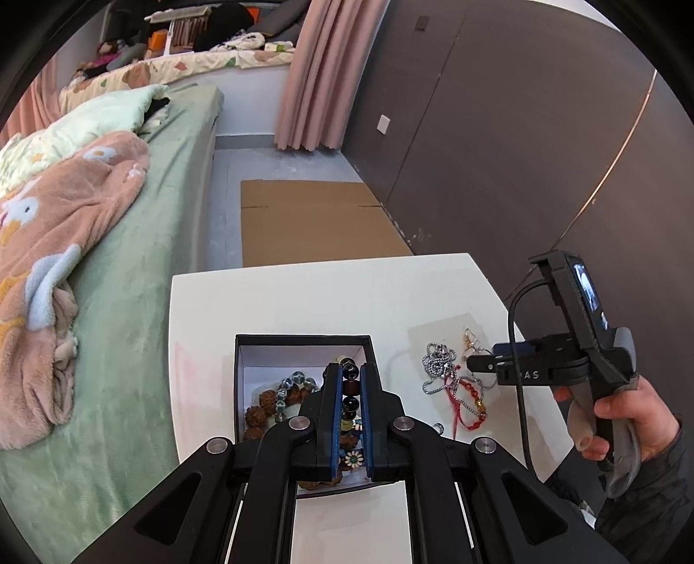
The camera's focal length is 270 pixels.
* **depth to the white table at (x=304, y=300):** 290 mm.
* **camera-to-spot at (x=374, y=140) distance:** 1250 mm.
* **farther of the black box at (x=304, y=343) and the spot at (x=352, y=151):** The spot at (x=352, y=151).
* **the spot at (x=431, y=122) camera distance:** 861 mm.
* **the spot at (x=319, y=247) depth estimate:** 1006 mm.
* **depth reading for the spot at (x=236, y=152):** 1348 mm.
